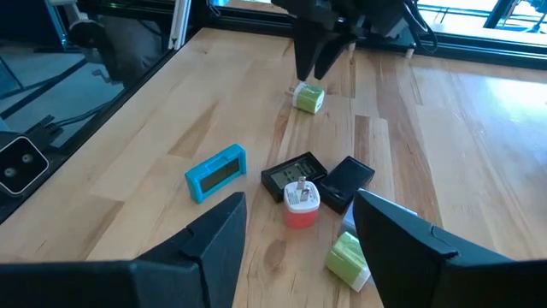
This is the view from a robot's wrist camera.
Would pulling the red plug toward the teal block located at x=215, y=172 mean dragging it to the right in the image?
no
To swap the teal block located at x=215, y=172 and the red plug, which way should someone at the camera slide the red plug, right or left?
left
